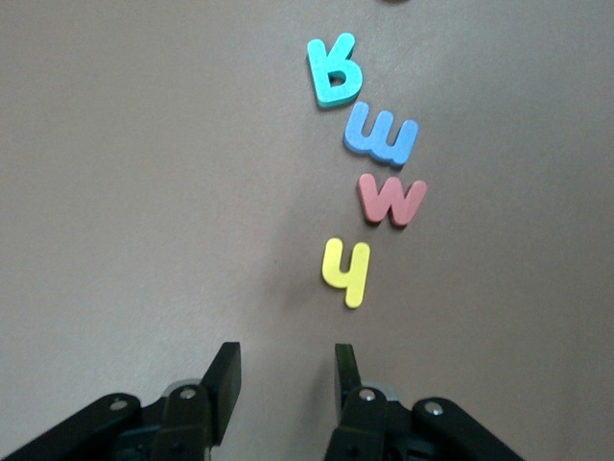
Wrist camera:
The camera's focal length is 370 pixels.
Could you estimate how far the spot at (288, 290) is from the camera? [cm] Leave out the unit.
20.1
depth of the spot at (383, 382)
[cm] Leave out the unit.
19.9
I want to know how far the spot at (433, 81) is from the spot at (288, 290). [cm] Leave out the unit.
13.8
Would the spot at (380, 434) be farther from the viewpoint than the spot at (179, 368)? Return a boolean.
False
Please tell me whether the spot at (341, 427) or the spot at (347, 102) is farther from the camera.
spot at (347, 102)
